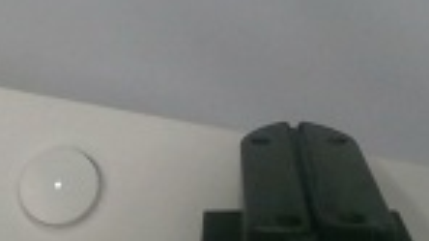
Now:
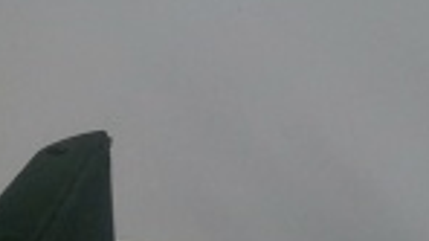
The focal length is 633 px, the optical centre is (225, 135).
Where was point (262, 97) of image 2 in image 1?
out of view
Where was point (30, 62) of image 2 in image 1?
out of view
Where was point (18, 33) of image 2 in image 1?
out of view
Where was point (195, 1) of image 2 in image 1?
out of view
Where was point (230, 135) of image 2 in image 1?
out of view
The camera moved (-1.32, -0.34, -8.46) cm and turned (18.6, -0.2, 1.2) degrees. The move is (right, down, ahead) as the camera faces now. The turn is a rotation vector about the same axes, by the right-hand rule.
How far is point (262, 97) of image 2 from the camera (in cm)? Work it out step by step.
Match in image 1: out of view, so can't triangulate
Depth by eye ≈ 27.9 cm
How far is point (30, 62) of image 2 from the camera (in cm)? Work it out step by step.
Match in image 1: out of view, so can't triangulate
Depth by eye ≈ 29.1 cm
